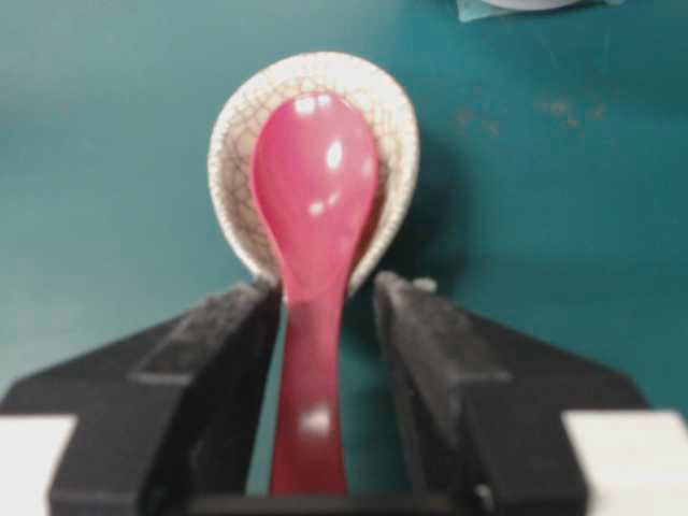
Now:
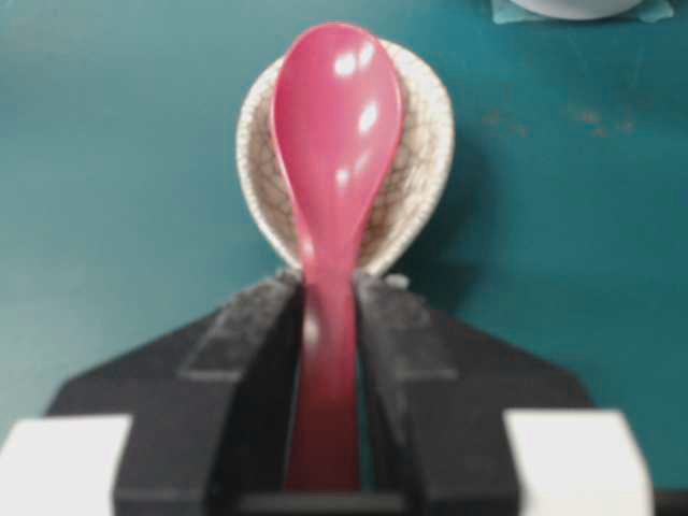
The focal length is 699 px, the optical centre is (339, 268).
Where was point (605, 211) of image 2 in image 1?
[581, 200]
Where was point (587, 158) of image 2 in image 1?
[560, 149]
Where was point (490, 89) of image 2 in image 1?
[460, 89]
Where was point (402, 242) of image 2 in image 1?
[374, 254]
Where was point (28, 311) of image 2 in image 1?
[26, 352]
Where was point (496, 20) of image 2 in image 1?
[462, 19]
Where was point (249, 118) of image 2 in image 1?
[219, 146]
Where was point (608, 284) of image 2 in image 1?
[588, 274]
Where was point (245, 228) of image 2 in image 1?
[228, 251]
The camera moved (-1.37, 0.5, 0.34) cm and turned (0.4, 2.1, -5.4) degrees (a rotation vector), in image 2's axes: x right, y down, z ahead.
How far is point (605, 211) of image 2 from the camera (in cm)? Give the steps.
Same point in image 1: (581, 200)
Lens distortion: small
Without the rotation = (581, 200) rotated by (-0.4, -2.1, 5.4) degrees = (558, 227)
Parallax in x = 558 - 605 = -47 px
Pixels from centre = 558 - 339 = 219 px
Depth = (focal length * move right - pixels from centre * move ahead) / parallax = (699 * (-1.37) - 219 * 0.34) / (-47) = (-957.63 - 74.46) / (-47) = -1032.09 / (-47) = 22.0 cm
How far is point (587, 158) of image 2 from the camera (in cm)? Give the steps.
Same point in image 1: (560, 149)
Lens distortion: small
Without the rotation = (560, 149) rotated by (-0.4, -2.1, 5.4) degrees = (542, 175)
Parallax in x = 542 - 587 = -45 px
Pixels from centre = 542 - 339 = 203 px
Depth = (focal length * move right - pixels from centre * move ahead) / parallax = (699 * (-1.37) - 203 * 0.34) / (-45) = (-957.63 - 69.02) / (-45) = -1026.65 / (-45) = 22.8 cm
